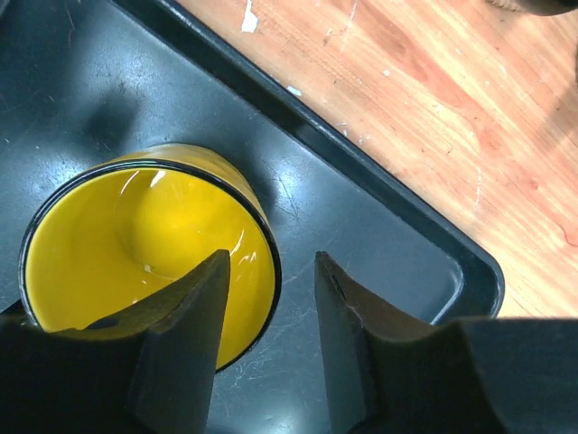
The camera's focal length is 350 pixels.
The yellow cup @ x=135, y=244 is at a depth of 19 centimetres.
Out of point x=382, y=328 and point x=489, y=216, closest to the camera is point x=382, y=328.
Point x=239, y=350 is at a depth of 14 centimetres.
